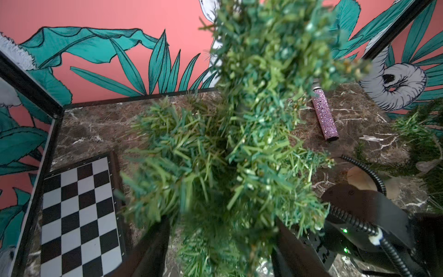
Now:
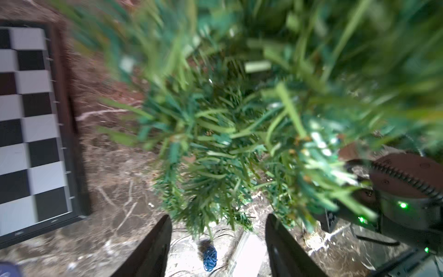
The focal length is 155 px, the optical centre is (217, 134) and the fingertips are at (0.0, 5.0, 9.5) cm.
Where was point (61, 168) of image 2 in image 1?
[119, 251]
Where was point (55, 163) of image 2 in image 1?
[115, 248]
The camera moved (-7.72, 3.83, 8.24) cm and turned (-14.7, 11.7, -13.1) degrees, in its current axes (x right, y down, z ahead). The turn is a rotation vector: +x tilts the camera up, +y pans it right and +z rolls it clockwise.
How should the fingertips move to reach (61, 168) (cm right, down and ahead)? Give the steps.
Same point in image 1: (119, 251)
Lens distortion: small, but non-square pixels can throw off triangulation
Depth by eye ≈ 20.6 cm
Right of the camera ≈ -20.8 cm
Down from the camera ≈ 4.3 cm
From the fingertips = (right, down, depth) - fingertips = (-20.8, 4.3, 20.6) - (0.0, 5.0, 9.5) = (-20.8, -0.7, 11.1) cm
Between the fingers? no
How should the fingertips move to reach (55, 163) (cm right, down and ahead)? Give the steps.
Same point in image 1: (115, 248)
Lens distortion: small, but non-square pixels can throw off triangulation
Depth by eye ≈ 20.5 cm
Right of the camera ≈ -21.4 cm
Down from the camera ≈ 3.6 cm
From the fingertips = (right, down, depth) - fingertips = (-21.4, 3.6, 20.5) - (0.0, 5.0, 9.5) = (-21.4, -1.4, 11.0) cm
Between the fingers? no
